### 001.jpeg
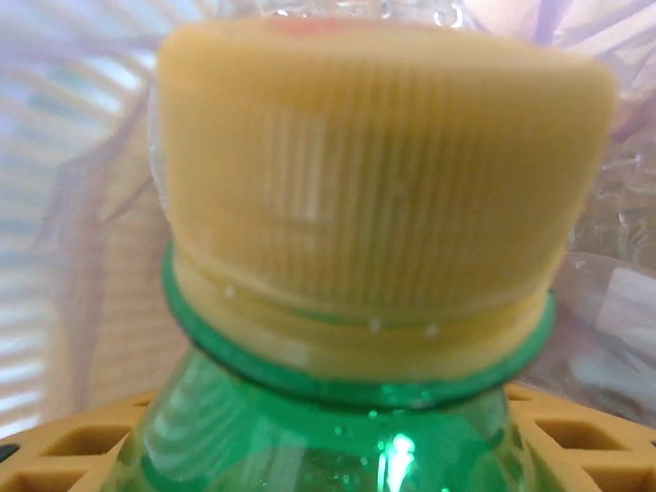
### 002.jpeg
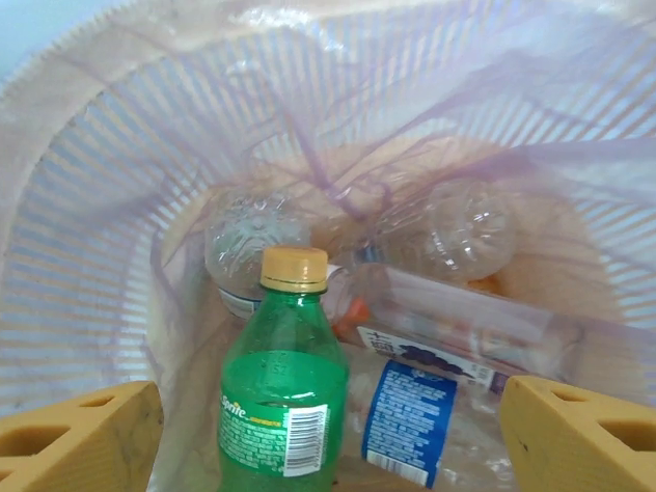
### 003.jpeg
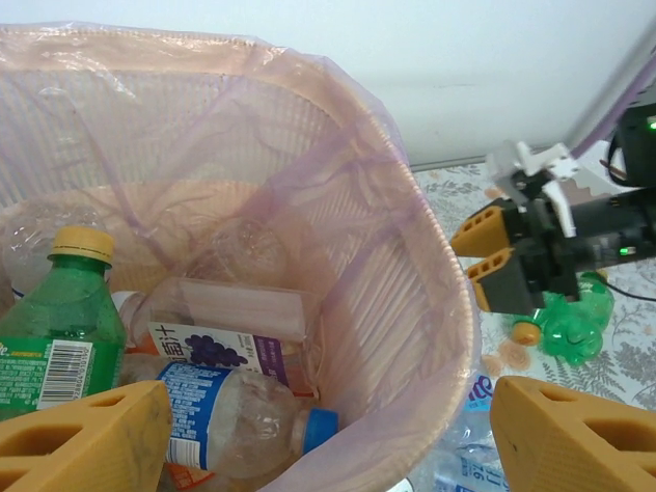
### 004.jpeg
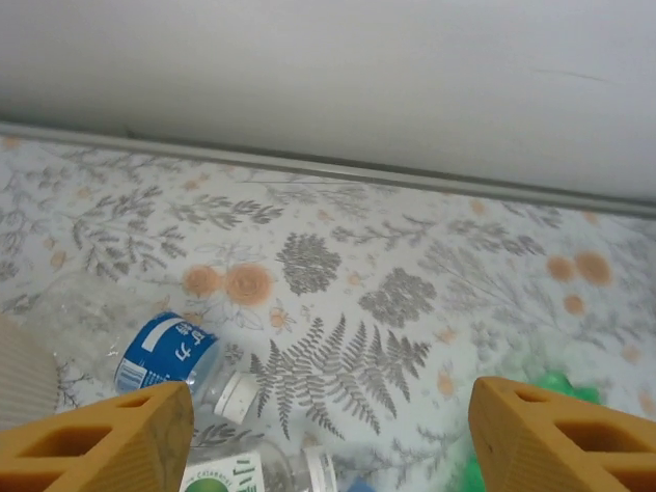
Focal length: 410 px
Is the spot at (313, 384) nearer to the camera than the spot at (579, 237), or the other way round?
The spot at (313, 384)
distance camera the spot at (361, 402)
335 mm
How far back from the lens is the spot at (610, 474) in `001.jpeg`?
58 mm
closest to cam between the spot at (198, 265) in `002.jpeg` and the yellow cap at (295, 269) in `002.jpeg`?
The yellow cap at (295, 269) in `002.jpeg`
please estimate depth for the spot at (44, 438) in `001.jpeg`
66 mm
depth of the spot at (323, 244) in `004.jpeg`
394 mm
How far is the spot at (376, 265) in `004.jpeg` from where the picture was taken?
393 mm
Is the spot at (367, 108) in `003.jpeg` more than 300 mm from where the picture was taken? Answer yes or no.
No
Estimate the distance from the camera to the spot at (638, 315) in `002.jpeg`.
173 mm
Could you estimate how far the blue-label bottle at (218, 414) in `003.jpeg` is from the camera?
234 mm
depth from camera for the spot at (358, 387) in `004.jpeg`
339 mm
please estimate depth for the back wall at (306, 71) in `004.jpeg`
379 mm
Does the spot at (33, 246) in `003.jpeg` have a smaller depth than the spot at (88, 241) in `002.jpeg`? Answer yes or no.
No
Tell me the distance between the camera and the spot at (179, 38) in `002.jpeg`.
132 mm
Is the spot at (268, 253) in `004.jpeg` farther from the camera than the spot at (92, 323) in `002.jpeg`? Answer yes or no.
Yes
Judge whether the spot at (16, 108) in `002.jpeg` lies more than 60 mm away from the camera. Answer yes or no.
Yes
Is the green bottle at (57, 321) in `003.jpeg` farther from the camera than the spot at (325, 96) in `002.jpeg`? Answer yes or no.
Yes
